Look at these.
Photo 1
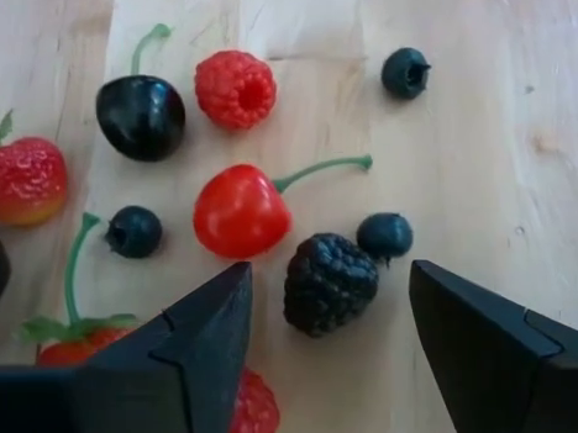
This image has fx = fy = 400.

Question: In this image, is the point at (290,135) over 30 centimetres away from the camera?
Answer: Nope.

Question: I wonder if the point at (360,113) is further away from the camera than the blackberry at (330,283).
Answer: Yep.

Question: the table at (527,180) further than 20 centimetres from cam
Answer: Nope.

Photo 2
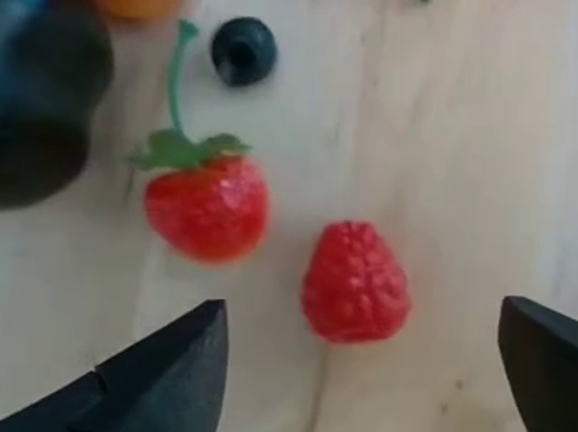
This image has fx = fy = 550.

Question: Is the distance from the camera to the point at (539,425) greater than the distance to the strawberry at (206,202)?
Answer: Nope.

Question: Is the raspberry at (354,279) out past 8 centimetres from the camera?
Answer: Yep.

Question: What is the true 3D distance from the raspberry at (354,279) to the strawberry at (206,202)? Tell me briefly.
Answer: Just about 3.5 centimetres.

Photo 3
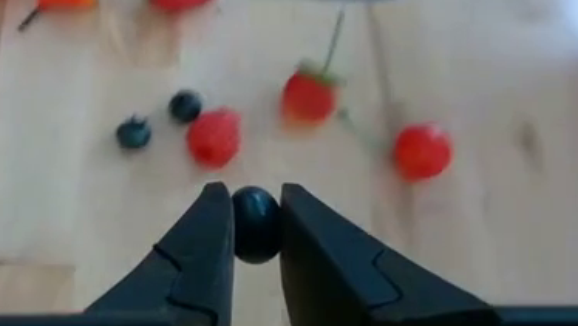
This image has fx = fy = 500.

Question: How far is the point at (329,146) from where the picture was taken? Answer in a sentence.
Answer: It's 24.2 centimetres away.

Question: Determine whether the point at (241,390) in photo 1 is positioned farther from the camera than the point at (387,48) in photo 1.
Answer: Nope.

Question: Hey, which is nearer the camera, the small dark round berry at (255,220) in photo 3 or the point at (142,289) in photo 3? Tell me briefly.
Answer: The point at (142,289) in photo 3, I think.

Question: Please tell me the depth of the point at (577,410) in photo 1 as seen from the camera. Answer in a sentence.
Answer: It's roughly 5.3 centimetres from the lens.

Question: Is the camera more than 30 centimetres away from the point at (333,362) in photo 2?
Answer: Nope.

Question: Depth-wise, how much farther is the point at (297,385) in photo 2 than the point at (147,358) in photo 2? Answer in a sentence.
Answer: It's 4.7 centimetres farther away.

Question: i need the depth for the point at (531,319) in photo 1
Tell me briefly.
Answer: Roughly 7.2 centimetres.

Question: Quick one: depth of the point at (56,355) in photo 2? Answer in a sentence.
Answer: The point at (56,355) in photo 2 sits about 12.9 centimetres away.

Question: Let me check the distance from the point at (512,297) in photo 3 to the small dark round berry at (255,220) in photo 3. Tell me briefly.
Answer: approx 17.8 centimetres

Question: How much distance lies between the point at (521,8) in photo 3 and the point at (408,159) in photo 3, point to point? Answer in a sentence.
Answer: They're about 12.4 centimetres apart.

